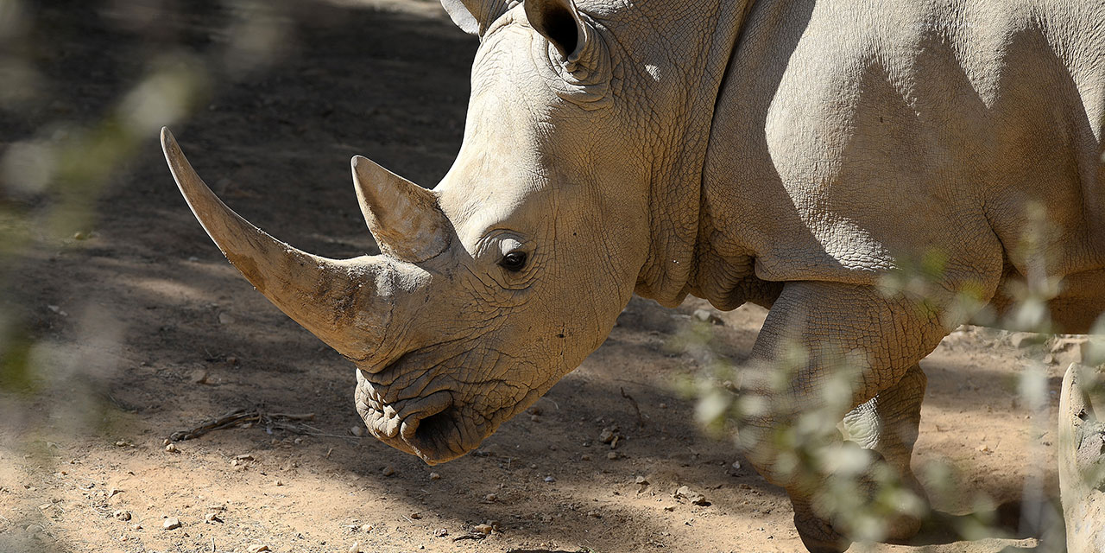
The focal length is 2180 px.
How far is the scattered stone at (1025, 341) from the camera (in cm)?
1243.7
